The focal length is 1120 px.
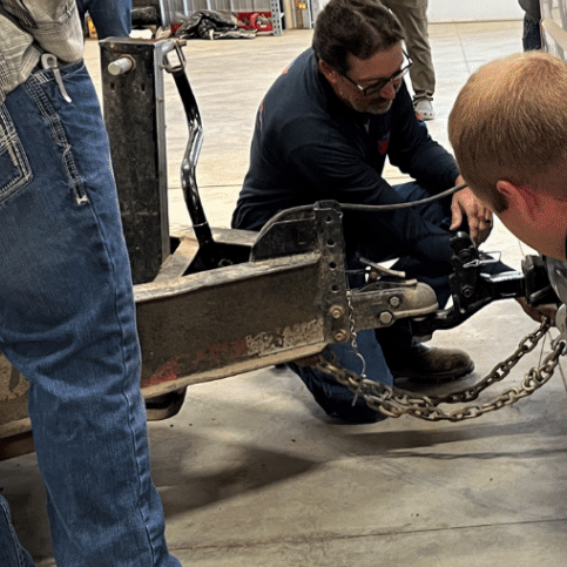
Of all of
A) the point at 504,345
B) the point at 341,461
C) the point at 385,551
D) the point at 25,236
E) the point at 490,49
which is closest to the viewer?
the point at 25,236

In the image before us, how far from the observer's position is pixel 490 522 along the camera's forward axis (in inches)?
105

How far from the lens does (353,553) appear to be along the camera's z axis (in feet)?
8.53

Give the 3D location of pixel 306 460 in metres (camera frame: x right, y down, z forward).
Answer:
(0.07, 0.50, 3.13)

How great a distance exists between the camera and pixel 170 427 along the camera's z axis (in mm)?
3470

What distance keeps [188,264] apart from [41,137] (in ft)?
4.02

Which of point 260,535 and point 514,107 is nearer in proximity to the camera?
point 514,107

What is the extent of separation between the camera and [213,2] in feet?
49.4

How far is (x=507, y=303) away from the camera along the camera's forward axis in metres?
4.36

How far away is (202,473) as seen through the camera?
3129 mm

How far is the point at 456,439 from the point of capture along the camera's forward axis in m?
3.17

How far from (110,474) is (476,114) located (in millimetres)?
969

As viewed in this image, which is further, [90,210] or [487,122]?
[90,210]

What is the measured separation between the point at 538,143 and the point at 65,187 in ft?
2.63

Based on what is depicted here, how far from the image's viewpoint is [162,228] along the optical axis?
282 centimetres

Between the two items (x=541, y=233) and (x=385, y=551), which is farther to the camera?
(x=385, y=551)

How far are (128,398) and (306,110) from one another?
138 centimetres

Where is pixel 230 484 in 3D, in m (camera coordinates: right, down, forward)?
(-0.14, 0.55, 3.04)

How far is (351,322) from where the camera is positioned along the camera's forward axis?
2.85 m

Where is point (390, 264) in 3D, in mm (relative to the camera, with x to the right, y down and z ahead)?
(387, -67, 4054)

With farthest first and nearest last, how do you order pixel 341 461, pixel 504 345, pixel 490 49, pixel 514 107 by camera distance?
pixel 490 49 > pixel 504 345 > pixel 341 461 > pixel 514 107

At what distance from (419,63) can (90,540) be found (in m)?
6.22

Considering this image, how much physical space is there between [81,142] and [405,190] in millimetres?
1827
